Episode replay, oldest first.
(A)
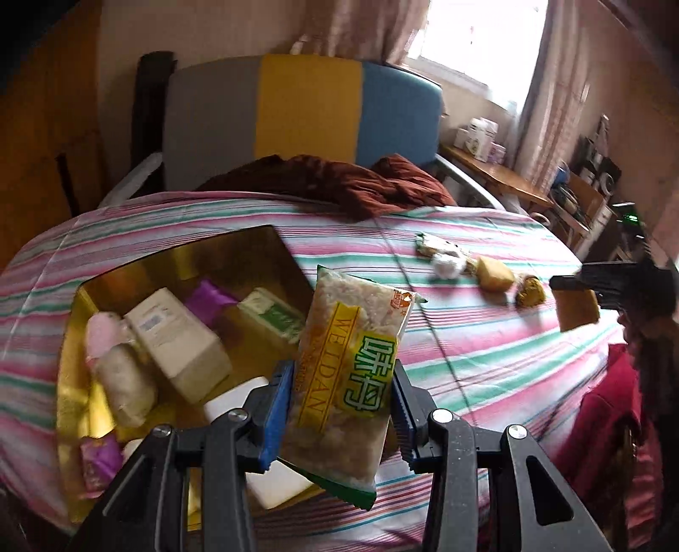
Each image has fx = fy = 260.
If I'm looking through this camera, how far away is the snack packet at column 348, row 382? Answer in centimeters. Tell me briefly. Around 10.3 cm.
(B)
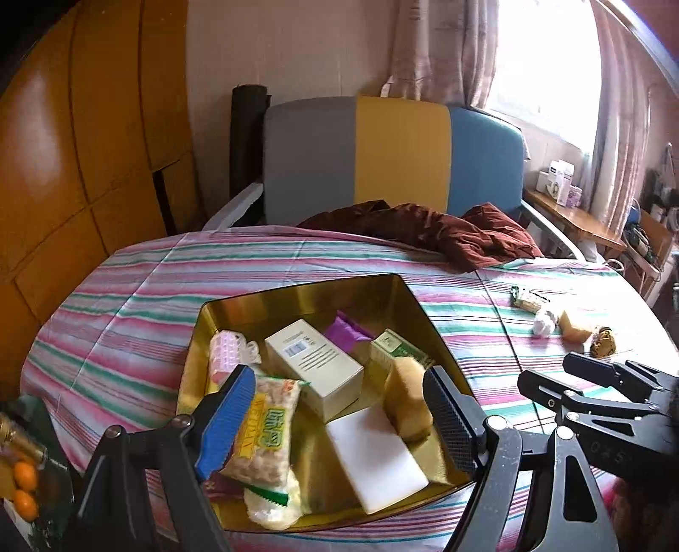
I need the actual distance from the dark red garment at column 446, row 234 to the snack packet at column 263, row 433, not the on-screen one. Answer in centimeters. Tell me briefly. It's about 45.2 cm.
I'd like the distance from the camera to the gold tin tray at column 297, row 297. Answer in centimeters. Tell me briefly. Around 35.3 cm.
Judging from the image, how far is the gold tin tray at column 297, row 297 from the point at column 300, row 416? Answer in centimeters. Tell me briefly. About 16.1 cm.
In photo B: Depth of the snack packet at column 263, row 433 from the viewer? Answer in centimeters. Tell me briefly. 17.7 cm from the camera.
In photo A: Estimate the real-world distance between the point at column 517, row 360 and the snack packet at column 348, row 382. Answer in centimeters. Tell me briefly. Best guess: 29.9 cm.
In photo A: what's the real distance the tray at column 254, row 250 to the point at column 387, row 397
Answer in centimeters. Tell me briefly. 26.6 cm
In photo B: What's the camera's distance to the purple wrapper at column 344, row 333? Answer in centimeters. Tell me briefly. Its depth is about 29.9 cm.
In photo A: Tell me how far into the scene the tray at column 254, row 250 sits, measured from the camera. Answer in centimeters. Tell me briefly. 31.3 cm or so.
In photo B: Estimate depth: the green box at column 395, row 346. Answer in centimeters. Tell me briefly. The camera is 28.6 cm from the green box at column 395, row 346.
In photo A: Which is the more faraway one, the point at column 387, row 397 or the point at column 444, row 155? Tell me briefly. Probably the point at column 444, row 155.
